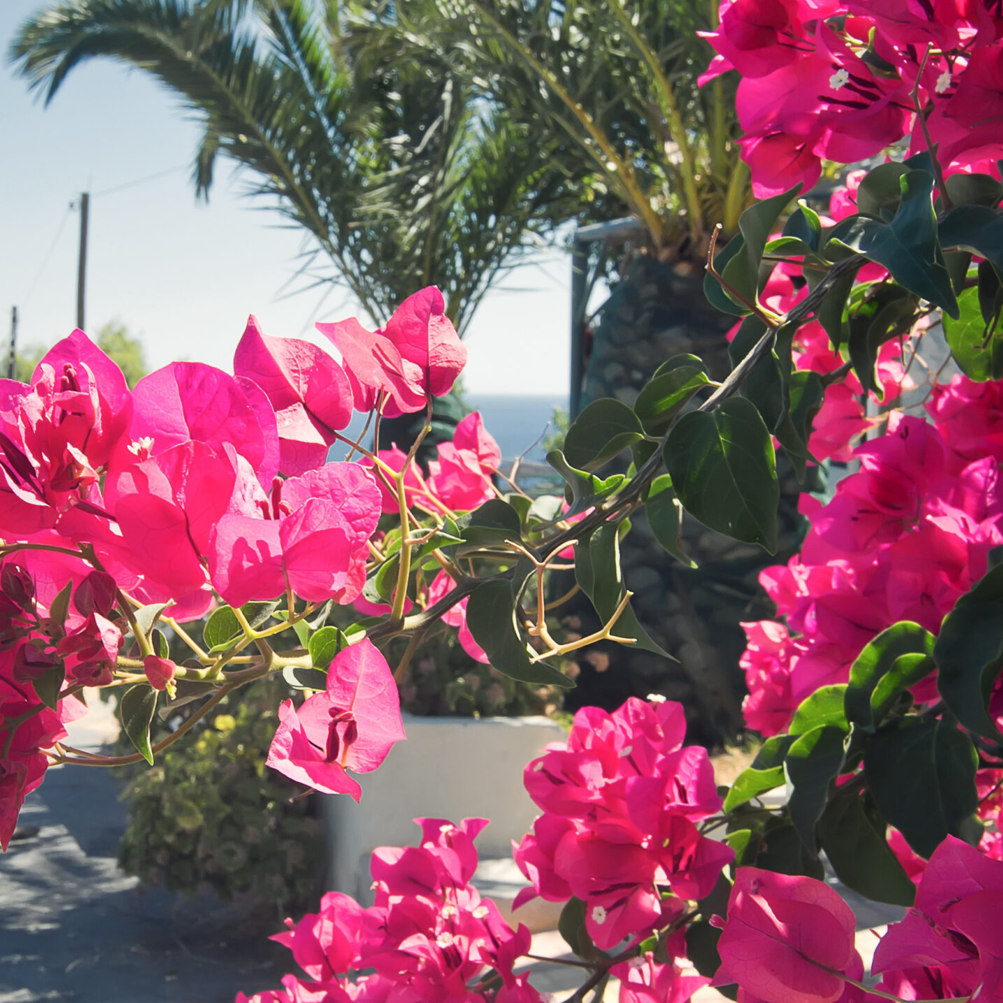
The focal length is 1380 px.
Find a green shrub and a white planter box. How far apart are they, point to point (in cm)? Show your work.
Green shrub: pixel (226, 815), depth ~ 405.3 cm
White planter box: pixel (436, 790), depth ~ 373.4 cm
Difference across the image ~ 60.0 cm
Depth difference = 405.3 - 373.4 = 31.9 cm
Total distance = sqrt(difference across the image**2 + depth difference**2) = sqrt(60.0**2 + 31.9**2) = 68.0 cm
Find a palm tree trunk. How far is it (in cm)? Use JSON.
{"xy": [649, 572], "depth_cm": 464.1}
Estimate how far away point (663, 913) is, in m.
1.404
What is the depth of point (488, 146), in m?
6.014
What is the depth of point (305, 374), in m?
1.217
